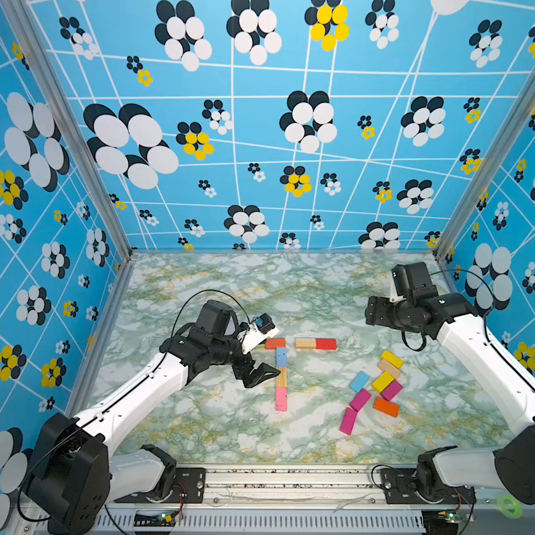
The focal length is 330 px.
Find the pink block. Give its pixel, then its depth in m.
(281, 393), 0.885 m
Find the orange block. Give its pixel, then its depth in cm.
(379, 403), 87.9 cm
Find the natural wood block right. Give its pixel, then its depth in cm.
(391, 369), 92.0 cm
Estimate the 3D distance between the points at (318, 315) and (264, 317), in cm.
40.4
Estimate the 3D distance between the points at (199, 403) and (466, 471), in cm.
60.8
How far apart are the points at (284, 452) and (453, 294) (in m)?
0.535
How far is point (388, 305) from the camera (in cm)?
74.1
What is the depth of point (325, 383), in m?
0.909
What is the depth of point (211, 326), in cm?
63.4
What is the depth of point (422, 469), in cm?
66.7
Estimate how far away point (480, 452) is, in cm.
54.4
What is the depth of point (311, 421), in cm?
84.9
